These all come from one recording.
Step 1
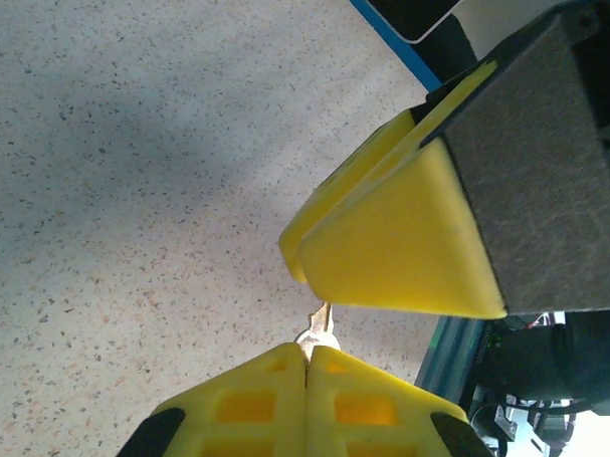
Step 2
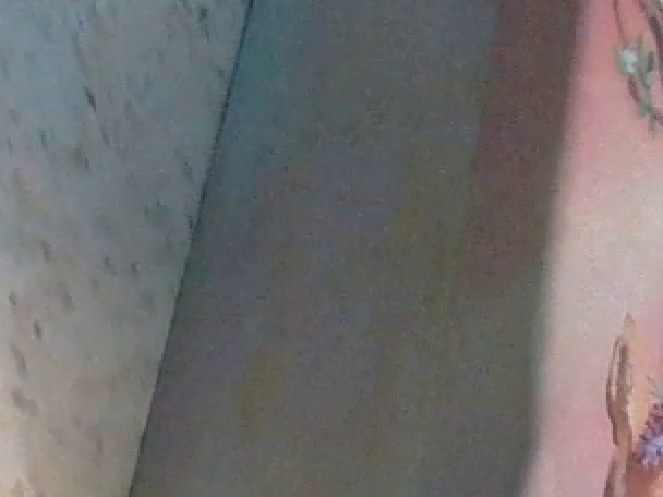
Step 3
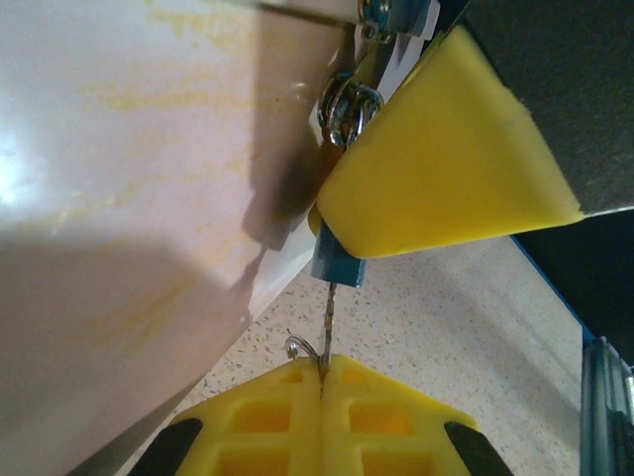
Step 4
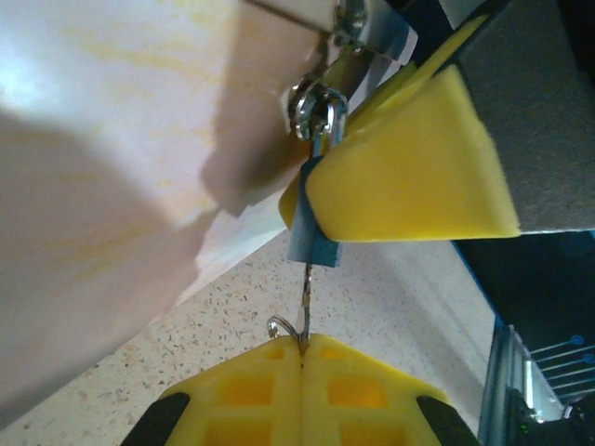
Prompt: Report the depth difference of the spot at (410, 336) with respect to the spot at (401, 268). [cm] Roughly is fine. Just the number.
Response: -7

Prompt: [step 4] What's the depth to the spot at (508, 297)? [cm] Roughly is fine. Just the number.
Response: 71

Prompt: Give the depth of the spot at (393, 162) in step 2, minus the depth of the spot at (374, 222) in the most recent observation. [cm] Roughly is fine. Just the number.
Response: 6

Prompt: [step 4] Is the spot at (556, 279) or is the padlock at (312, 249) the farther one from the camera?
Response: spot at (556, 279)

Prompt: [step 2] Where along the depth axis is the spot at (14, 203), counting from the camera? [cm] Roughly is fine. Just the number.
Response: 15

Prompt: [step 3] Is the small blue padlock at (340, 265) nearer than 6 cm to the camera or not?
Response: no

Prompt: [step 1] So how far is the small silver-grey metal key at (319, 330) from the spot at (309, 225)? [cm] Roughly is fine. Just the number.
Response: 3

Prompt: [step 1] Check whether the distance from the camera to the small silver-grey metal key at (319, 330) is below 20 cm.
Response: yes

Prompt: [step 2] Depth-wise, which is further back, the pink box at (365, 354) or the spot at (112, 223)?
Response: spot at (112, 223)

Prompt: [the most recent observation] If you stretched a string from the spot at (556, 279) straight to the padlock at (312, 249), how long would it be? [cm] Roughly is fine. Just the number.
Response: 76

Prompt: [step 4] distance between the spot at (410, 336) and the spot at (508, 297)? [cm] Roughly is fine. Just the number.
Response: 45

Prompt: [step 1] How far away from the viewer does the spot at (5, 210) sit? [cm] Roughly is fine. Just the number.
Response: 21

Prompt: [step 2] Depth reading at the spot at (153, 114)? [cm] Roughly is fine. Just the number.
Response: 17

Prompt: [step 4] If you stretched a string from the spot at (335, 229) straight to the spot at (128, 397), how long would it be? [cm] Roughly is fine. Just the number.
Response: 13

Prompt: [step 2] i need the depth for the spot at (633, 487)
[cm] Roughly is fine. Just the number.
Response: 11

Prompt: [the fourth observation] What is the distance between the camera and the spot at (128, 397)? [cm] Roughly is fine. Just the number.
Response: 15

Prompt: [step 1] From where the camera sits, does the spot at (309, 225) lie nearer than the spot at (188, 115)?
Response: yes

